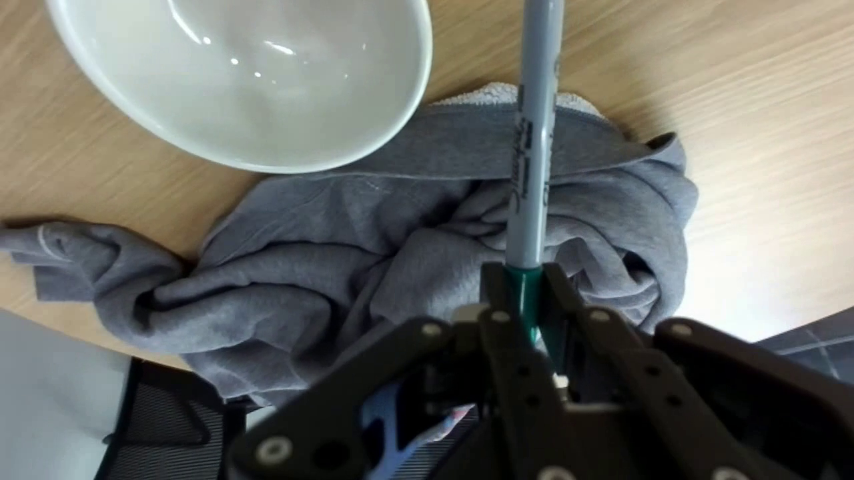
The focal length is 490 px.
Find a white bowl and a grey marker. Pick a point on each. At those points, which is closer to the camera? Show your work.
White bowl: pixel (277, 84), depth ≈ 22.7 cm
Grey marker: pixel (520, 252), depth ≈ 15.5 cm
Comparison: 15.5 < 22.7
Closer to the camera: grey marker
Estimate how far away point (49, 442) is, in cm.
110.6
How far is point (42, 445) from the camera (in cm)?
109.7
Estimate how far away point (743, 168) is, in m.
0.339
